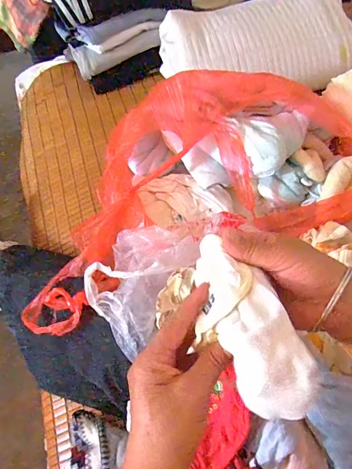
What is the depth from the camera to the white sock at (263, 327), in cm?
27.8
